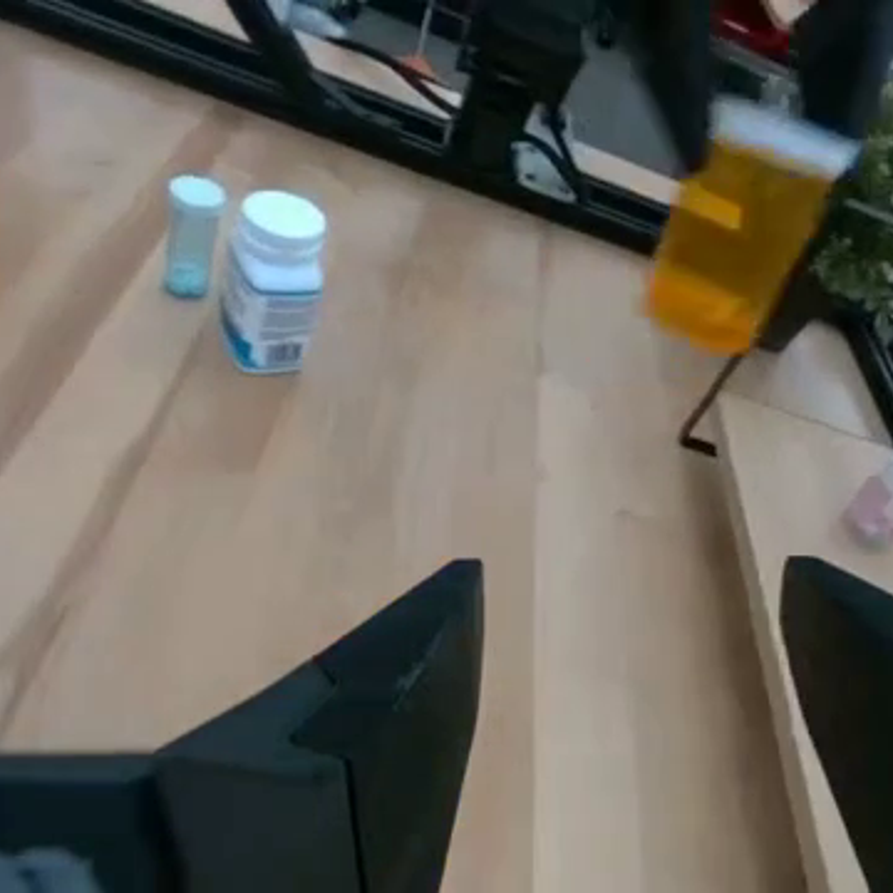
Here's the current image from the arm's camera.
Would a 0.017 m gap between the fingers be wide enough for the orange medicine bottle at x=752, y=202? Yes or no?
No.
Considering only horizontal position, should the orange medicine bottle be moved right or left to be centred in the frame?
Left.
